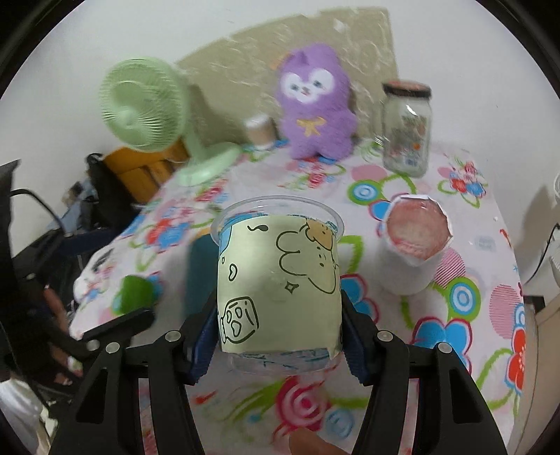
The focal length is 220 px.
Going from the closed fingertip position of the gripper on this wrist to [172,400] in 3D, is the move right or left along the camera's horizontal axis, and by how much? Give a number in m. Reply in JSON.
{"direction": "left", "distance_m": 0.032}

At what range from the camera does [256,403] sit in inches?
5.95

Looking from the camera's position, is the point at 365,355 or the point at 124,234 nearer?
the point at 365,355

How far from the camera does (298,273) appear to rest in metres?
0.081

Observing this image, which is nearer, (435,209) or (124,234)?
(435,209)

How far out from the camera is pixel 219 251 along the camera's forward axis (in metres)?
0.102

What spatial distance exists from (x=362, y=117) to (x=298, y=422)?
487 mm

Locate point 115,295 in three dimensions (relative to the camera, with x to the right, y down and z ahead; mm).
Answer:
(-288, 101, 291)

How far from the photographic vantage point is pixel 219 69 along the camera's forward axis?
14.37 inches

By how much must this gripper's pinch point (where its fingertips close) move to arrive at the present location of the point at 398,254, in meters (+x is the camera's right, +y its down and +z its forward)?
(0.088, -0.025, 0.013)

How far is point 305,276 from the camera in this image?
0.266ft

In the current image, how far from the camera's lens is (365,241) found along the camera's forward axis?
0.233 m

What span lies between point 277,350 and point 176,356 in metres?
0.039

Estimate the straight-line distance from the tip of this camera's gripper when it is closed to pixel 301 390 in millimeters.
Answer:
98

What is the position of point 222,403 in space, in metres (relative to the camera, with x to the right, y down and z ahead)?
(-0.053, 0.157, 0.155)

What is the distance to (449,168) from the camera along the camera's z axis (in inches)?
10.70

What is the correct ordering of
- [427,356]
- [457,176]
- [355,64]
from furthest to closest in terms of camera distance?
[355,64], [457,176], [427,356]

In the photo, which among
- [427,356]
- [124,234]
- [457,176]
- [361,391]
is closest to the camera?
[427,356]

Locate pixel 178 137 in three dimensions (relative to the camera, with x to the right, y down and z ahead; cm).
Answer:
(-19.3, -19.7, 35.2)

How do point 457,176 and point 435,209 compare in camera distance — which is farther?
point 457,176

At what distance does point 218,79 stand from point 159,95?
0.635 feet

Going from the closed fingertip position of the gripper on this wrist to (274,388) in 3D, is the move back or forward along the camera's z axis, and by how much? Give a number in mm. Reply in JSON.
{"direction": "forward", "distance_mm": 29}

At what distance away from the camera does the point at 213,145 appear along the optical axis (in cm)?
52.3

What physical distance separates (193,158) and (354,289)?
446 millimetres

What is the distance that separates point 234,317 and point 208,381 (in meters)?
0.155

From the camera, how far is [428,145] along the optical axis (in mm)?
235

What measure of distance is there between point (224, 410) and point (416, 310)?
20.5 cm
